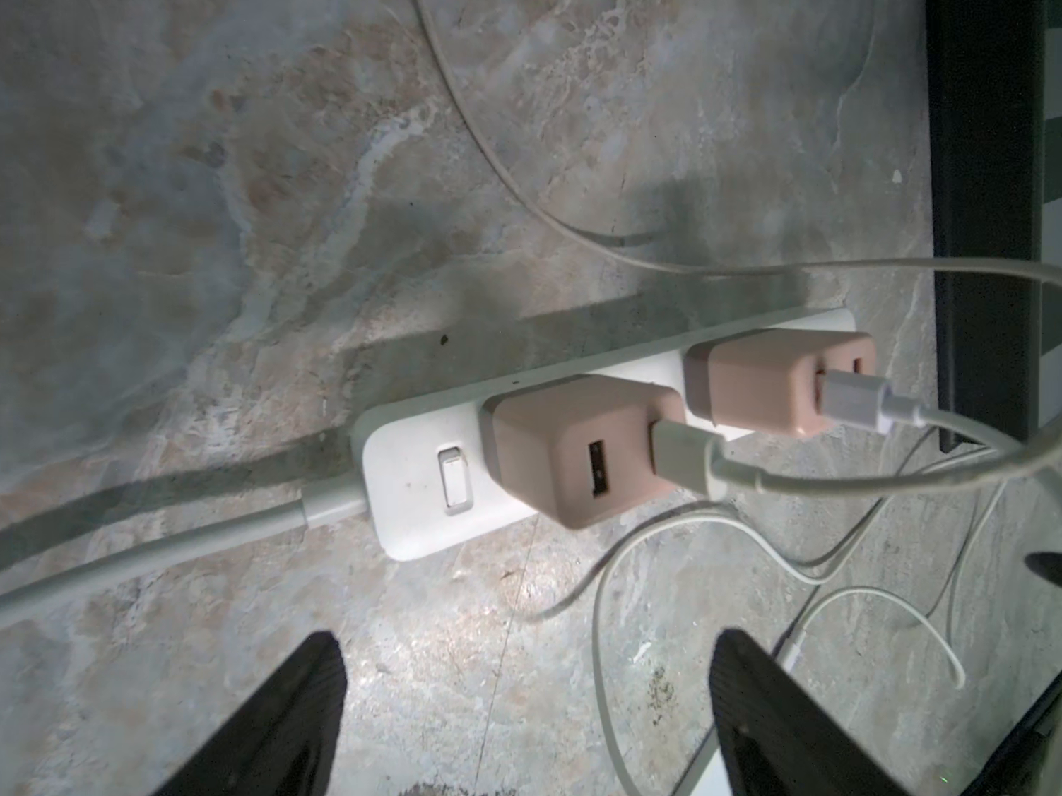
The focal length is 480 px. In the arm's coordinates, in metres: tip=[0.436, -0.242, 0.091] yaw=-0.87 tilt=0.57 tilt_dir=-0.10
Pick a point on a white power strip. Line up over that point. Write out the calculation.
White power strip: pixel (437, 501)
Spot straight below the gripper: (452, 549)
Error right in the image: about -0.004 m
Error up in the image: about 0.015 m
Image right, in the arm's axes = (cos(yaw), sin(yaw)) = (cos(-0.87), sin(-0.87)) = (0.645, -0.764)
Image up, in the arm's axes = (-sin(yaw), cos(yaw)) = (0.764, 0.645)
Move = error right * image right + error up * image up = -0.004 * (0.645, -0.764) + 0.015 * (0.764, 0.645) = (0.009, 0.013) m
Goal = tip + move = (0.436, -0.242) + (0.009, 0.013) = (0.445, -0.229) m
Length of the move = sqrt(0.009^2 + 0.013^2) = 0.016 m
Lined up to begin with (within 0.02 m)? 0.016 < 0.02, so yes
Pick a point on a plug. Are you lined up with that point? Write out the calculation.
Plug: pixel (564, 433)
Spot straight below the gripper: (452, 549)
Error right in the image: about 0.014 m
Error up in the image: about 0.039 m
Image right, in the arm's axes = (cos(yaw), sin(yaw)) = (cos(-0.87), sin(-0.87)) = (0.645, -0.764)
Image up, in the arm's axes = (-sin(yaw), cos(yaw)) = (0.764, 0.645)
Move = error right * image right + error up * image up = 0.014 * (0.645, -0.764) + 0.039 * (0.764, 0.645) = (0.039, 0.014) m
Goal = tip + move = (0.436, -0.242) + (0.039, 0.014) = (0.475, -0.228) m
Length of the move = sqrt(0.039^2 + 0.014^2) = 0.041 m
Lined up (within 0.02 m)? 0.041 >= 0.02, so no
